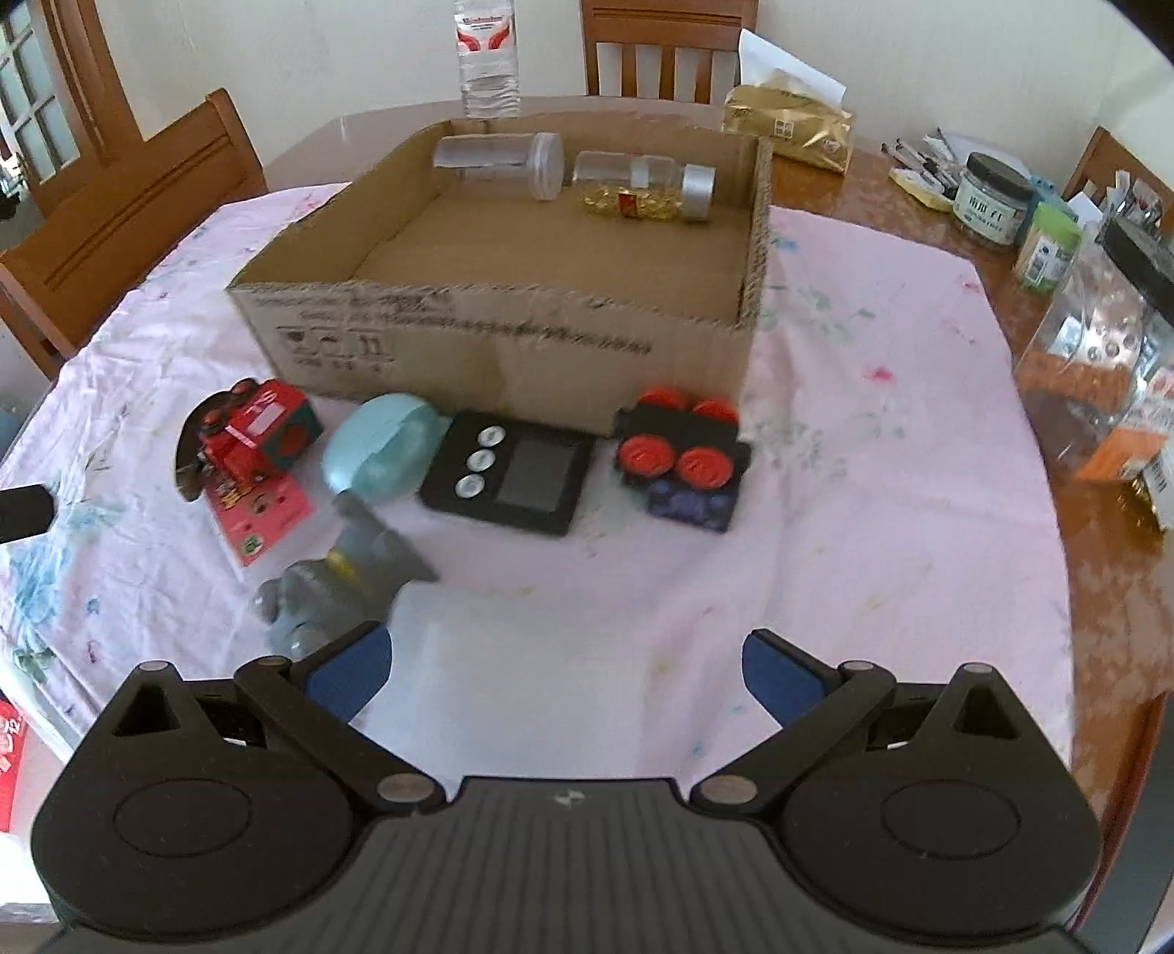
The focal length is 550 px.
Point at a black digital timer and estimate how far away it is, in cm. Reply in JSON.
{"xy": [507, 472], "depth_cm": 23.3}
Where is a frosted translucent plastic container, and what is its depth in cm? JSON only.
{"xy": [495, 164], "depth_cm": 33.8}
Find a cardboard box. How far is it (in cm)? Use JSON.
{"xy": [548, 312], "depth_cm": 19.0}
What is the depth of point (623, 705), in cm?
18.5
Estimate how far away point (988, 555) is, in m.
0.20
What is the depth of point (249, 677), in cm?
7.8
